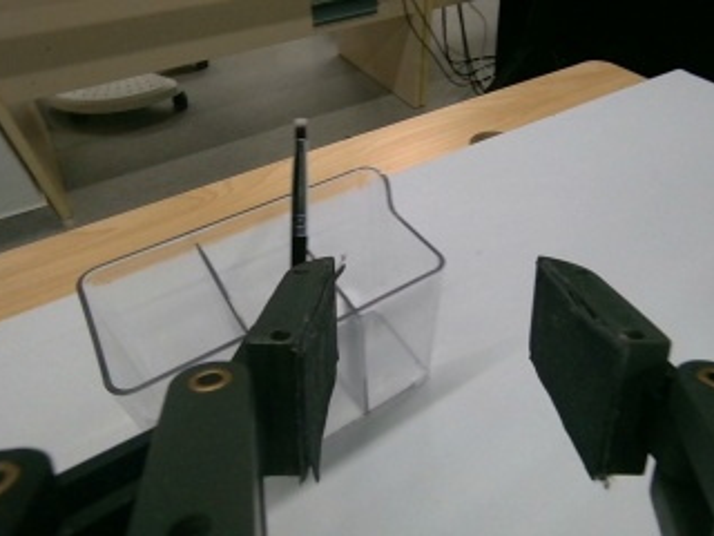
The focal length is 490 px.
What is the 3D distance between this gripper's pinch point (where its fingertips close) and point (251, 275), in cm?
11.7

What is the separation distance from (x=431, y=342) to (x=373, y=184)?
3.27 inches

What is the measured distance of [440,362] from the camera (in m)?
0.266

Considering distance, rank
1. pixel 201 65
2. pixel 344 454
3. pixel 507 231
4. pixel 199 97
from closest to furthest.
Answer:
1. pixel 344 454
2. pixel 507 231
3. pixel 199 97
4. pixel 201 65

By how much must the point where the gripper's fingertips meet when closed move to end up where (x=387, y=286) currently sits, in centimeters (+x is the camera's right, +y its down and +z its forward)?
(-0.1, 0.2, 13.2)

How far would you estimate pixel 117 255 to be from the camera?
0.365 metres

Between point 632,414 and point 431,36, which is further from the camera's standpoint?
point 431,36

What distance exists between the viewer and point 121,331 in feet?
0.603

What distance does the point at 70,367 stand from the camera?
0.901 ft

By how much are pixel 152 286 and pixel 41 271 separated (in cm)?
22.1

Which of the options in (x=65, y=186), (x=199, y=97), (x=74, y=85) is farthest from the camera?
(x=199, y=97)

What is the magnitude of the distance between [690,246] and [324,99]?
5.264 ft

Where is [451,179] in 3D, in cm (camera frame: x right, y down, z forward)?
(7.6, -7.0, 38.2)

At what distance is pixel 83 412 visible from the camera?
0.838 ft

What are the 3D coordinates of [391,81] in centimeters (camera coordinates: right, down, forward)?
(13.0, -69.0, 178.5)

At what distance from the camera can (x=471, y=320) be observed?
28.5 centimetres

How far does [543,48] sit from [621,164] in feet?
3.789

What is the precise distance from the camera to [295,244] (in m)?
0.206

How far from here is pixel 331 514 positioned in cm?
21.3

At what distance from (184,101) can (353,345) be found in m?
1.760

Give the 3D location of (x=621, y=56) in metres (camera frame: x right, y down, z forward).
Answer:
(0.737, -0.588, 1.297)

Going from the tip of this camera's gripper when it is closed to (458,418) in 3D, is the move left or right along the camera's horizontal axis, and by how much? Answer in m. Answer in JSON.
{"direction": "right", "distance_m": 0.035}

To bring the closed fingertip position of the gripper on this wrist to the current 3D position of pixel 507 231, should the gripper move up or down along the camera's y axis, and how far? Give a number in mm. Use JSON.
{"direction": "up", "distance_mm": 34}

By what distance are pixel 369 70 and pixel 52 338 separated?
180.8 centimetres

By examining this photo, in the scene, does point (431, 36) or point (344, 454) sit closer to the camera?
point (344, 454)

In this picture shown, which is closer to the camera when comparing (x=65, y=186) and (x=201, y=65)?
(x=65, y=186)

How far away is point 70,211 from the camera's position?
4.407ft
